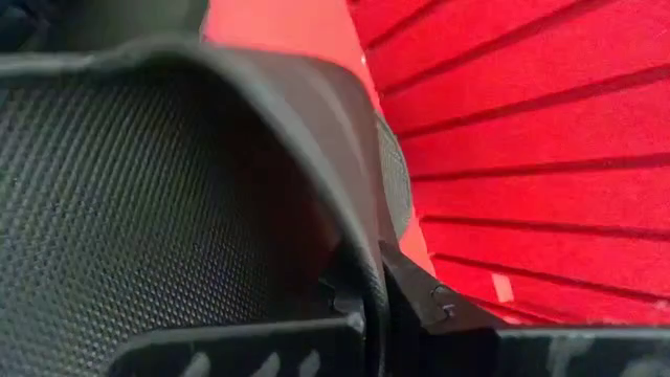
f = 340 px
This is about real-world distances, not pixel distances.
The straight-line distance between the spot at pixel (150, 302) and the spot at pixel (489, 125) is 16.7 centimetres.
Along the camera's viewing axis, the spot at pixel (150, 302) is 10.4 centimetres out.
The distance from the camera to the spot at pixel (594, 140) is 13.9 centimetres.
Comparing the spot at pixel (500, 101) with the spot at pixel (328, 194), the object at greater depth is the spot at pixel (500, 101).
In the real scene, the spot at pixel (328, 194) and the spot at pixel (521, 313) are separated by 18.4 centimetres, point to point.
The depth of the spot at pixel (489, 125) is 17.3 centimetres.
